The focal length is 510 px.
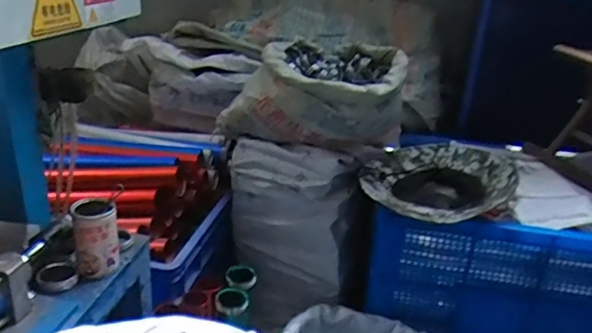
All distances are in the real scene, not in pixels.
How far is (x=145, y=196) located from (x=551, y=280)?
0.880 m

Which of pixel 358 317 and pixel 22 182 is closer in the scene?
pixel 22 182

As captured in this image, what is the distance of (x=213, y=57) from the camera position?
1.462 metres

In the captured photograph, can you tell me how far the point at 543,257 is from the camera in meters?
1.057

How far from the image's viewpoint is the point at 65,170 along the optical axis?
3.310ft

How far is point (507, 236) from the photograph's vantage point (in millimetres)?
1038

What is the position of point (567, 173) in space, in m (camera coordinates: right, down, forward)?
(0.606, 0.016, 1.139)

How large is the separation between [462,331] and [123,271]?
794mm

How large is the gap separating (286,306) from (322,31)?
806 millimetres

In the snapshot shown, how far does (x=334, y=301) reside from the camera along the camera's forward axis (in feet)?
4.124

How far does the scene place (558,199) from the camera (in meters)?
1.083

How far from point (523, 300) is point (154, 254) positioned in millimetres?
808

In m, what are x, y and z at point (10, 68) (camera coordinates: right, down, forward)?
(-0.399, -0.137, 0.715)

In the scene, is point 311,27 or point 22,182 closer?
point 22,182

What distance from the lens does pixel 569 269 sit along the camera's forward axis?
1.058 meters

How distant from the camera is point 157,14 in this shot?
193.1 cm

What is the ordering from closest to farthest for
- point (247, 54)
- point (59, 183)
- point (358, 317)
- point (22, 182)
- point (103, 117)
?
point (22, 182) → point (59, 183) → point (358, 317) → point (247, 54) → point (103, 117)

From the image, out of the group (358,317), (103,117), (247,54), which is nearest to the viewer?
(358,317)

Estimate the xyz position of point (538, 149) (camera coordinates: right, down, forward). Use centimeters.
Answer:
(56.9, -4.0, 119.9)

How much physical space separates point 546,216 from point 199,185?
0.778 meters

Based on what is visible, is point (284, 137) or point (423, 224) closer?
point (423, 224)

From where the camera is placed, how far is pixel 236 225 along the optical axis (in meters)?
1.286

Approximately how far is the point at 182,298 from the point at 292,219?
35.3cm
